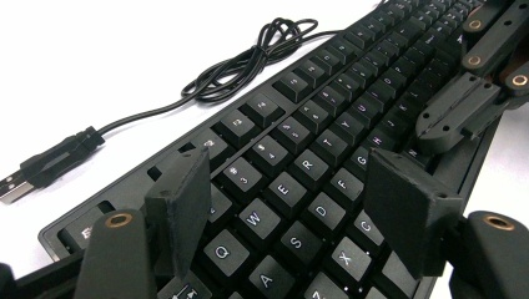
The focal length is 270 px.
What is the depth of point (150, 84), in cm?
17.3
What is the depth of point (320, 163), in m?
0.134
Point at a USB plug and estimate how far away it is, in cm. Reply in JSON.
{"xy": [51, 163], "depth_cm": 12.2}
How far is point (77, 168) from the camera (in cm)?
13.2
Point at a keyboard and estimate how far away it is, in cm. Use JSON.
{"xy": [292, 246], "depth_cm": 10.9}
